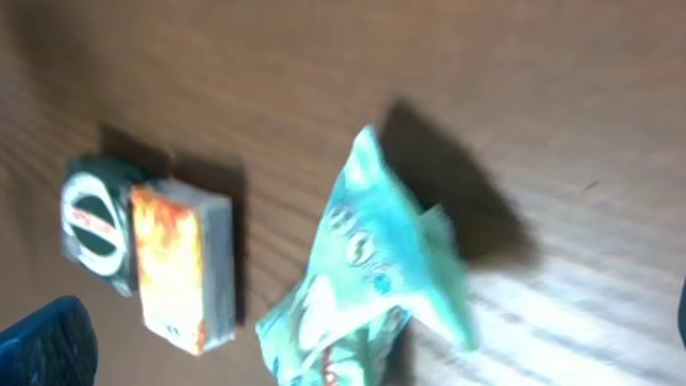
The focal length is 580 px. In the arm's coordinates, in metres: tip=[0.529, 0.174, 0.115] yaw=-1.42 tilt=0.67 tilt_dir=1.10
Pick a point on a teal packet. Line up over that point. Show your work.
Teal packet: at (383, 278)
Going straight down, the gripper lands at: (562, 201)
Gap right in the image ≈ -0.047 m
Gap up in the image ≈ -0.024 m
Image right, in the arm's axes = (cos(yaw), sin(yaw)) = (cos(-1.42), sin(-1.42)) = (0.150, -0.989)
Image up, in the arm's axes = (-sin(yaw), cos(yaw)) = (0.989, 0.150)
Move = gap right × image right + gap up × image up = -0.047 × (0.150, -0.989) + (-0.024) × (0.989, 0.150) = (-0.031, 0.043) m
Target = tip + move = (0.529, 0.174) + (-0.031, 0.043) = (0.498, 0.217) m
Distance to move = √((-0.031)² + 0.043²) = 0.053 m
Lined up before moving (within 0.02 m)? 0.053 ≥ 0.02, so no
